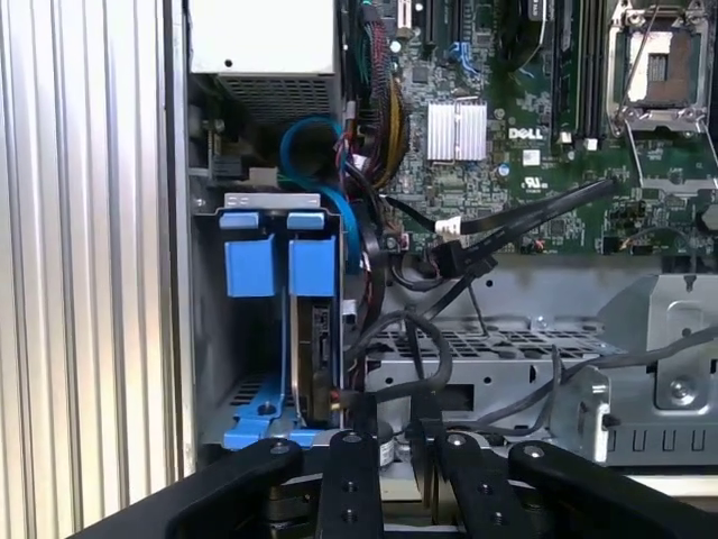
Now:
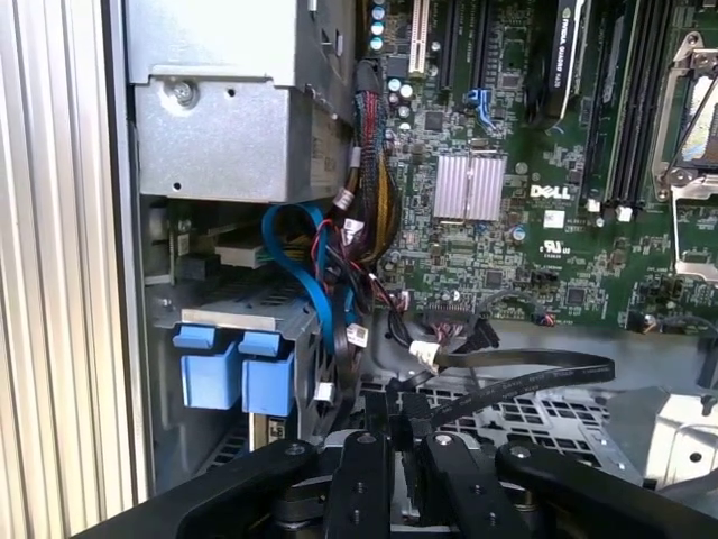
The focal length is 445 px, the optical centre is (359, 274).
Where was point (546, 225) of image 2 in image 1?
[525, 163]
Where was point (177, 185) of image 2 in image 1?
[228, 62]
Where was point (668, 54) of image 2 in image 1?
[607, 13]
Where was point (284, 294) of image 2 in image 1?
hidden
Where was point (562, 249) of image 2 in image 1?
[541, 184]
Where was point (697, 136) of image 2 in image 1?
[638, 80]
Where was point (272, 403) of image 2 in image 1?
[318, 284]
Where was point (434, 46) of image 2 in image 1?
[418, 7]
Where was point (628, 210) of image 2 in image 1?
[594, 141]
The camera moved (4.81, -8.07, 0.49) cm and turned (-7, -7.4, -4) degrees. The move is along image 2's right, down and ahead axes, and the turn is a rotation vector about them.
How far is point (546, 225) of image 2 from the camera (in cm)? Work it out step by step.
In image 1: (525, 163)
Lens distortion: small
Corrected for the turn = (525, 163) rotated by (7, 7.4, 4) degrees = (613, 110)
Shift in y = 110 - 225 = -115 px
Pixels from centre = 110 - 274 = -164 px
Depth = (focal length * move down - pixels from centre * move ahead) / shift = (445 * (-8.07) - (-164) * 0.49) / (-115) = (-3591.15 - (-80.36)) / (-115) = -3510.79 / (-115) = 30.5 cm
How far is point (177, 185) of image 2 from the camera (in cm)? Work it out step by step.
In image 1: (228, 62)
Lens distortion: small
Corrected for the turn = (228, 62) rotated by (7, 7.4, 4) degrees = (299, -9)
Shift in y = -9 - 185 = -194 px
Pixels from centre = -9 - 274 = -283 px
Depth = (focal length * move down - pixels from centre * move ahead) / shift = (445 * (-8.07) - (-283) * 0.49) / (-194) = (-3591.15 - (-138.67)) / (-194) = -3452.48 / (-194) = 17.8 cm
